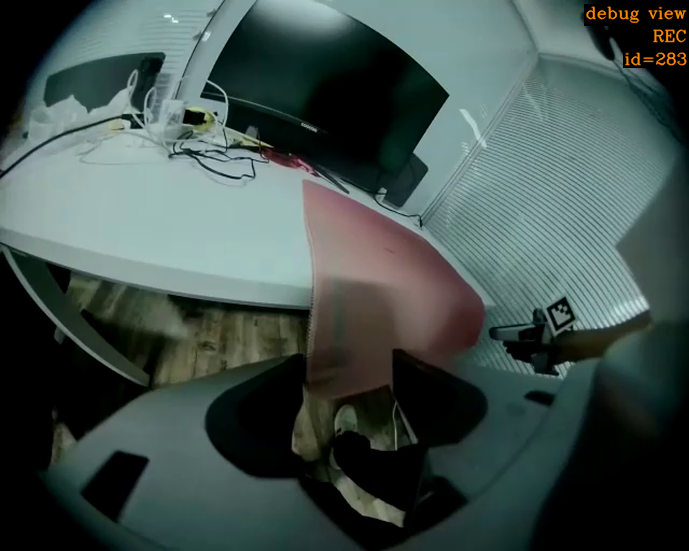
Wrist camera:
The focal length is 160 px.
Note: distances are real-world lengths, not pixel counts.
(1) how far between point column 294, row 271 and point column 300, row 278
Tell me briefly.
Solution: About 7 mm.
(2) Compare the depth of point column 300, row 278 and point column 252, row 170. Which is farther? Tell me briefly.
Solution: Probably point column 252, row 170.
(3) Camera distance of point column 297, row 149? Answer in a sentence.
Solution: I'd estimate 448 mm.
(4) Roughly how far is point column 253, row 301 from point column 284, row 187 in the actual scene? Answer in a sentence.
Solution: I'd say 205 mm.
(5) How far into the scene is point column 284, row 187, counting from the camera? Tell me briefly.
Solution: Maybe 230 mm.
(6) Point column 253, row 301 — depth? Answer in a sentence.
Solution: It's 100 mm away.
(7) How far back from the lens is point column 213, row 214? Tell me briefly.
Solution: Roughly 110 mm.
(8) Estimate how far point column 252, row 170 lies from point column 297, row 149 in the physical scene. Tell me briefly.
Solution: approx 334 mm
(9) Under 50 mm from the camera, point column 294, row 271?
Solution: no
